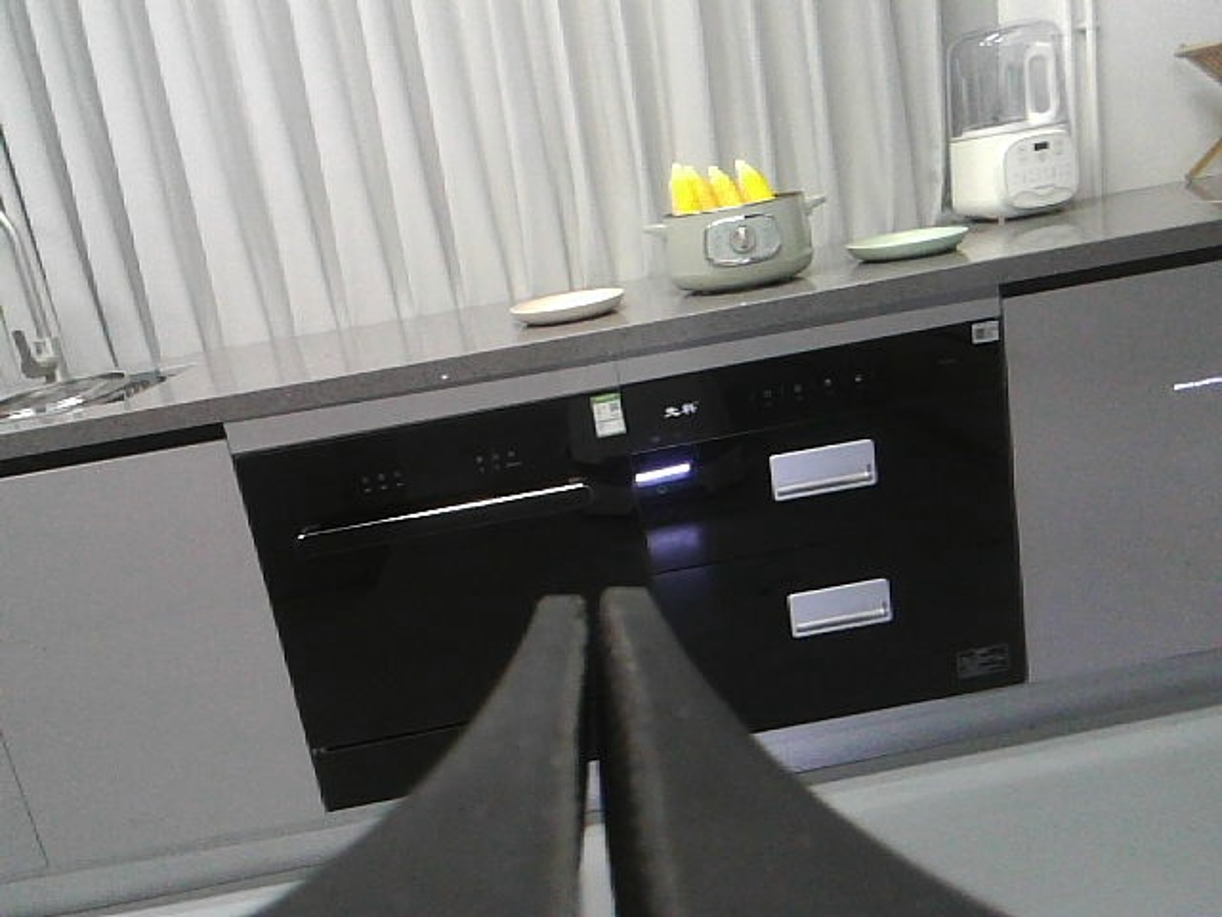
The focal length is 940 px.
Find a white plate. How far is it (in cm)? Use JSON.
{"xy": [583, 304], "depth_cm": 150.4}
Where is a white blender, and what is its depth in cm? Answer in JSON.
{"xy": [1012, 142], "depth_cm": 178.5}
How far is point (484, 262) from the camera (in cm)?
200.0
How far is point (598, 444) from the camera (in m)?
1.452
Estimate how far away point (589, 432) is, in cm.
144.7
